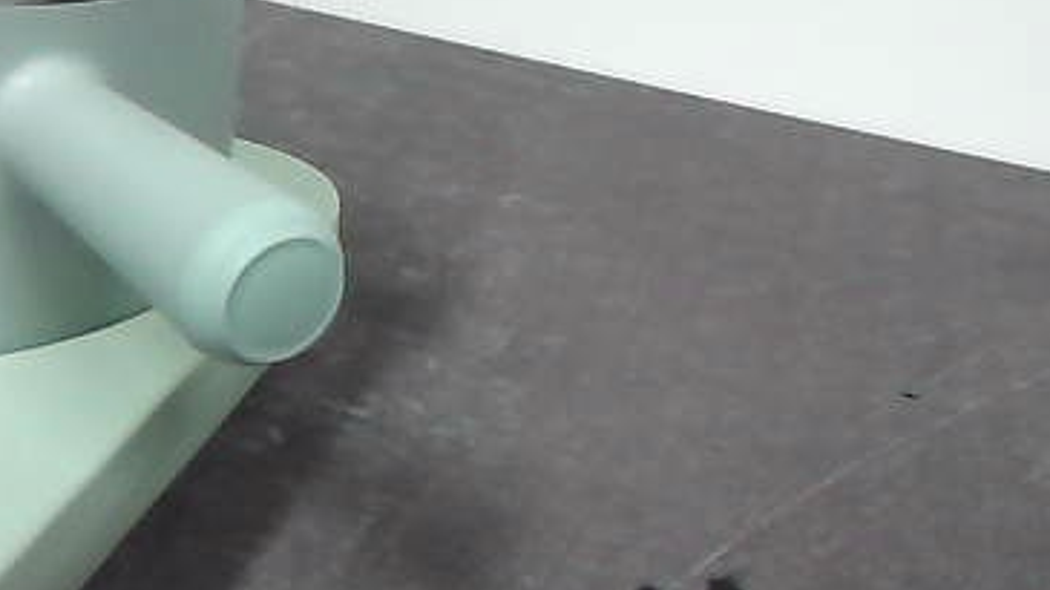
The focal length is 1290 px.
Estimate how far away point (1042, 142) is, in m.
0.73
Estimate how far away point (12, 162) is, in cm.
26.5
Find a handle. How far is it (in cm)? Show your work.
Location: (245, 271)
Opposite edges: (109, 265), (215, 151)
Size in the image = sqrt((215 - 109)**2 + (265 - 151)**2) = 156 px
Physical size ~ 2.8 cm
Depth = focal length * physical size / size in the image = 1290 * 2.8 / 156 = 23.2 cm
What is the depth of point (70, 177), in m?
0.25
